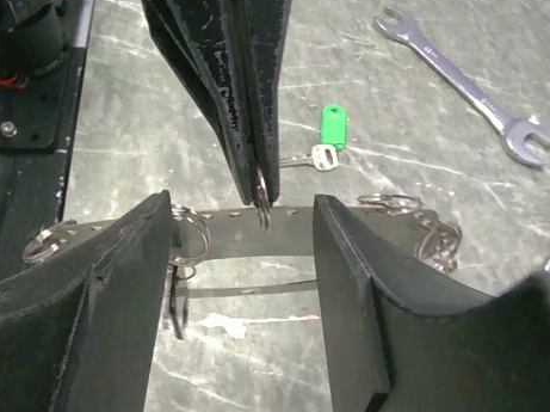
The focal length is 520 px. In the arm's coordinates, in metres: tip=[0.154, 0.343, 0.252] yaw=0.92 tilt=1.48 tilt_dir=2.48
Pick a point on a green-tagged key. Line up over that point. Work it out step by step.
Green-tagged key: pixel (333, 114)
Spot straight below the gripper: (211, 374)
Error right in the picture ≈ 0.097 m
Error up in the picture ≈ 0.225 m
Picture right, in the arm's axes = (cos(yaw), sin(yaw)) = (cos(0.92), sin(0.92)) = (0.606, 0.796)
Picture up, in the arm's axes = (-sin(yaw), cos(yaw)) = (-0.796, 0.606)
Move = error right * picture right + error up * picture up = 0.097 * (0.606, 0.796) + 0.225 * (-0.796, 0.606) = (-0.120, 0.214) m
New position = tip + move = (0.154, 0.343) + (-0.120, 0.214) = (0.034, 0.557) m
Length of the move = sqrt((-0.120)^2 + 0.214^2) = 0.245 m
Already lined up (within 0.02 m)? 0.245 >= 0.02, so no
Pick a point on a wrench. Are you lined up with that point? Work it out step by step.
Wrench: pixel (400, 30)
Spot straight below the gripper: (211, 374)
Error right in the picture ≈ 0.177 m
Error up in the picture ≈ 0.341 m
Picture right, in the arm's axes = (cos(yaw), sin(yaw)) = (cos(0.92), sin(0.92)) = (0.606, 0.796)
Picture up, in the arm's axes = (-sin(yaw), cos(yaw)) = (-0.796, 0.606)
Move = error right * picture right + error up * picture up = 0.177 * (0.606, 0.796) + 0.341 * (-0.796, 0.606) = (-0.164, 0.348) m
New position = tip + move = (0.154, 0.343) + (-0.164, 0.348) = (-0.010, 0.691) m
Length of the move = sqrt((-0.164)^2 + 0.348^2) = 0.385 m
Lined up (within 0.02 m)? 0.385 >= 0.02, so no
